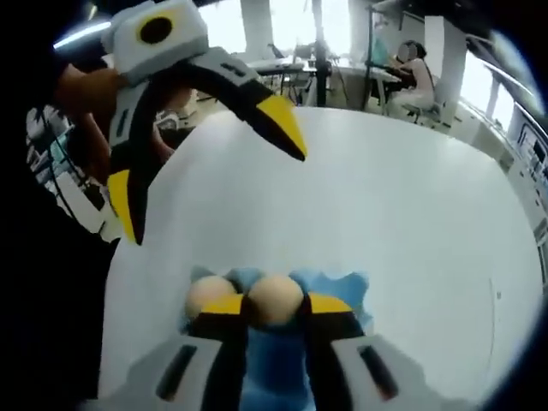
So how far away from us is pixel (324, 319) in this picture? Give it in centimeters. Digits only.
7.2
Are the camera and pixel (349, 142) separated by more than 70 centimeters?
no
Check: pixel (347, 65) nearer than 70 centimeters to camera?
no
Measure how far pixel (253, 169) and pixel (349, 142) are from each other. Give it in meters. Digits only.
0.180
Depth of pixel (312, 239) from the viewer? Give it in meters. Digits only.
0.179
